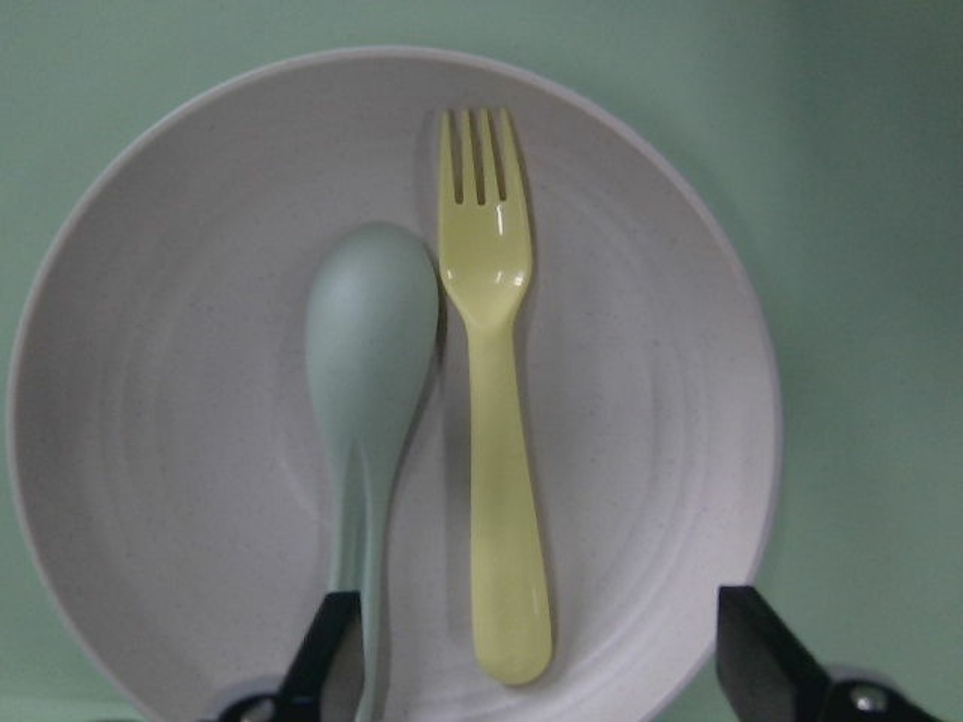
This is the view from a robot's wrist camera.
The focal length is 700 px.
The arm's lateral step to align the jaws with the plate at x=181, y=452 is 100 mm to the left.
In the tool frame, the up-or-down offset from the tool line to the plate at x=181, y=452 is 28 mm up.
